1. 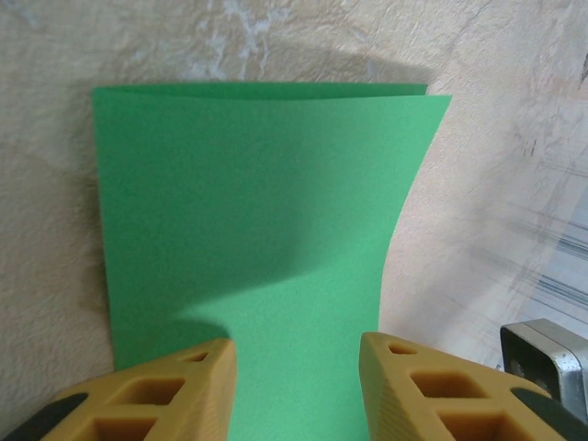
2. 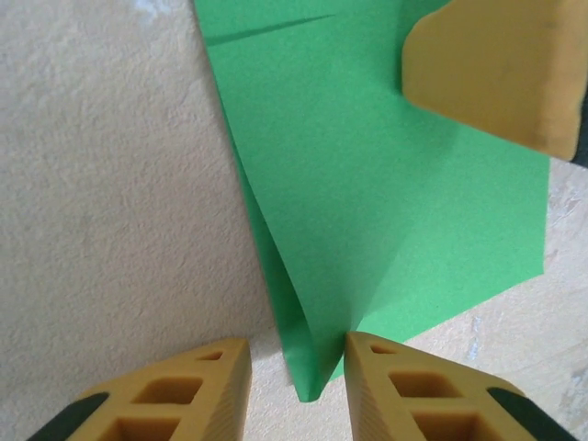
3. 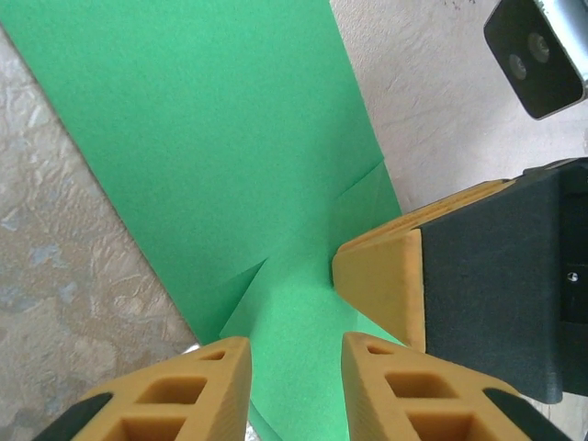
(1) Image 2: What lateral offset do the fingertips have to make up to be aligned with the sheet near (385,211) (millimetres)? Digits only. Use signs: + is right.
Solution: 25
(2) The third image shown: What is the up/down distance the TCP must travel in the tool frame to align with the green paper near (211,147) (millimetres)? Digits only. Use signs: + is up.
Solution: 45
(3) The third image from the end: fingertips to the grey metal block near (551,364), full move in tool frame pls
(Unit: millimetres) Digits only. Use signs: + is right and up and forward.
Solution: 110, -49, 39
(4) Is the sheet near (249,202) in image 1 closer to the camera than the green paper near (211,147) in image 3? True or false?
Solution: true
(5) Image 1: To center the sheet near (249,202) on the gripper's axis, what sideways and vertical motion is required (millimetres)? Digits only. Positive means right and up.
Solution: -10, 40
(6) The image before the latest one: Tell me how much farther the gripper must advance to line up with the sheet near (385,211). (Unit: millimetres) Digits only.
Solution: 18
